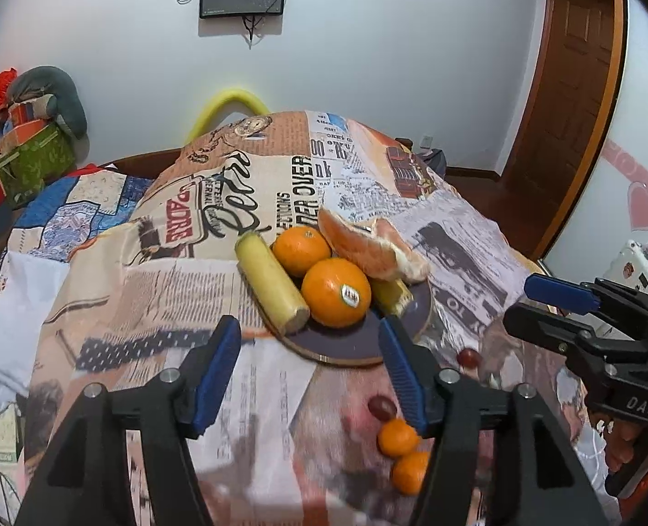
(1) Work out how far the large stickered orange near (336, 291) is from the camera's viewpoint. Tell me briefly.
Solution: Roughly 9.5 inches from the viewpoint.
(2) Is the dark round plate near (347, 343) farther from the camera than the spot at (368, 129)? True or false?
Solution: false
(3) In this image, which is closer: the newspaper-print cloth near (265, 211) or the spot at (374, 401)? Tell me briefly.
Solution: the spot at (374, 401)
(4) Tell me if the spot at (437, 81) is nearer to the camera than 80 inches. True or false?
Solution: true
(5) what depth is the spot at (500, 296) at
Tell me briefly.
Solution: Looks like 13.5 inches.
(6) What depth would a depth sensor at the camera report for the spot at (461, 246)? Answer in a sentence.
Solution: It's roughly 15.7 inches from the lens.
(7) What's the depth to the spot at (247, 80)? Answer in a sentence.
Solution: The spot at (247, 80) sits about 46.3 inches away.
